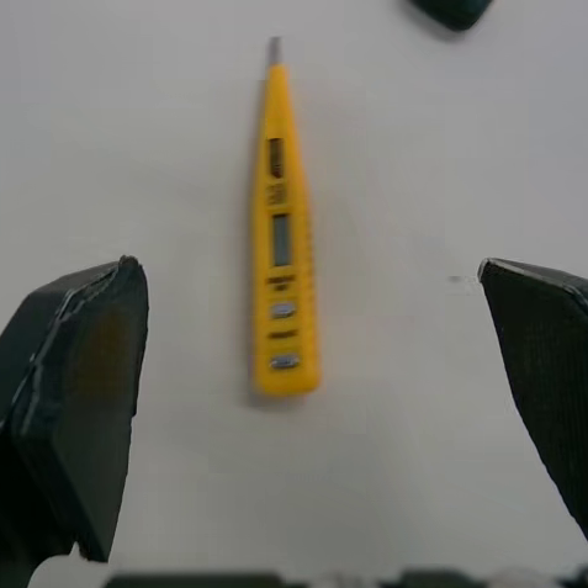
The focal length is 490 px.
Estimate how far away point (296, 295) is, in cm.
13.7
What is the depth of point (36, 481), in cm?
5.7
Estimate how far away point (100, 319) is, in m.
0.072
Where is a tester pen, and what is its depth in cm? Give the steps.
Position in the image: (284, 247)
Endpoints: (251, 218), (309, 217)
Apparent size = sqrt((309 - 251)^2 + (218 - 217)^2) = 58 px
Real size: about 1.7 cm
Distance = focal length * real size / apparent size = 490 * 1.7 / 58 = 14.4 cm
